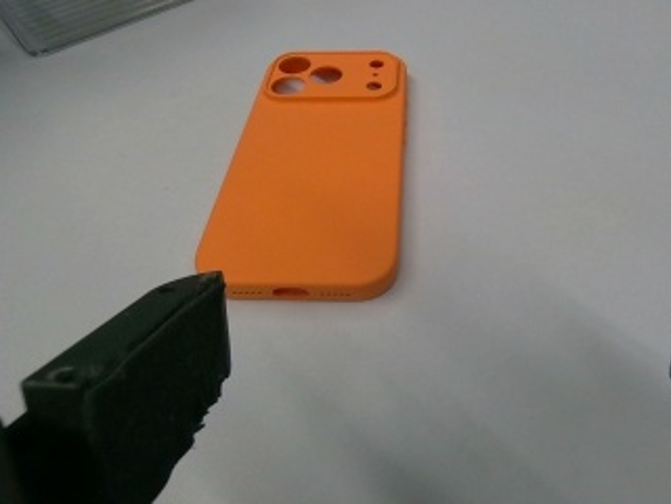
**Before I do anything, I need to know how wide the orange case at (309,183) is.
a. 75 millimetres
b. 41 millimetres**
a. 75 millimetres

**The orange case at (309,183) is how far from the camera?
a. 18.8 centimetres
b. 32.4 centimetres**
a. 18.8 centimetres

